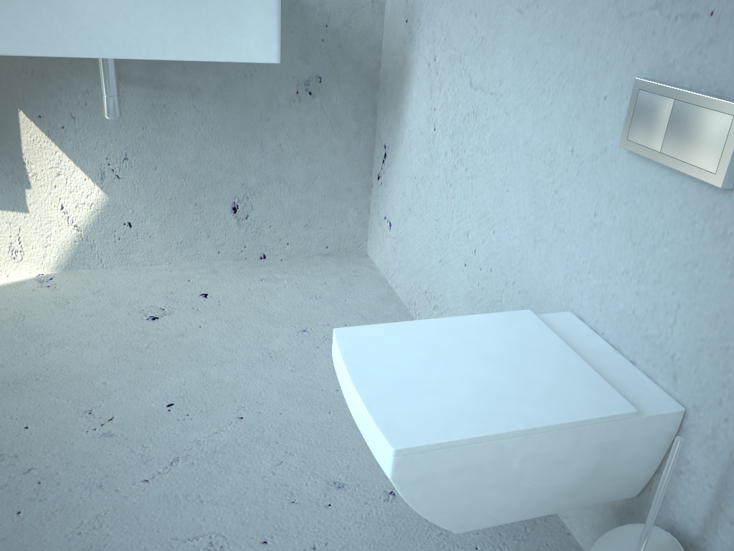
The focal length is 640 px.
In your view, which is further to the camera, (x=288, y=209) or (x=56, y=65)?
(x=288, y=209)

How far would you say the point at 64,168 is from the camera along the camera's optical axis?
184cm

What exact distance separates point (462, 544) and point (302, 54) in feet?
4.66

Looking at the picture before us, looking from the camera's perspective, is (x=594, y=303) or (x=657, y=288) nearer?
(x=657, y=288)

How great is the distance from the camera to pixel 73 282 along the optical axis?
6.25 ft

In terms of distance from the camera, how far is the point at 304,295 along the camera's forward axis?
1930mm

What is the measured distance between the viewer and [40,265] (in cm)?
194

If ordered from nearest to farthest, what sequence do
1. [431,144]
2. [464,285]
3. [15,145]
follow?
[464,285] → [431,144] → [15,145]

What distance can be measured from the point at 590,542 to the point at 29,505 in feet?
3.28

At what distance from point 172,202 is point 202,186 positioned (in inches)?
4.2

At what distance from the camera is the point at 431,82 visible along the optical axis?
163 centimetres

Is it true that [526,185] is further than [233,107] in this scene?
No

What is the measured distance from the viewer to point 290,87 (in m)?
1.93

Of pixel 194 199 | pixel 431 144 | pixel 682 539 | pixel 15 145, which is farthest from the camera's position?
pixel 194 199

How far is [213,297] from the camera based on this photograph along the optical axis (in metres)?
1.88

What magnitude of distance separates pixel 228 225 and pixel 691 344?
4.96 ft

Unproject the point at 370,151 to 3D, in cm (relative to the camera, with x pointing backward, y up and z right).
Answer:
(-209, 41, 1)

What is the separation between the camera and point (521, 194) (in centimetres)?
125

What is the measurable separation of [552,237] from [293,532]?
0.70m

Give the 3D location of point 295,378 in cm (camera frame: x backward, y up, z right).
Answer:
(-154, -25, -17)

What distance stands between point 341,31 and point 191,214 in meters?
0.73

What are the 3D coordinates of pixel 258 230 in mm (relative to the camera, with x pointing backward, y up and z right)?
(-2097, 148, -358)

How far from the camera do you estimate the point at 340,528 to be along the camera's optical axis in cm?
114
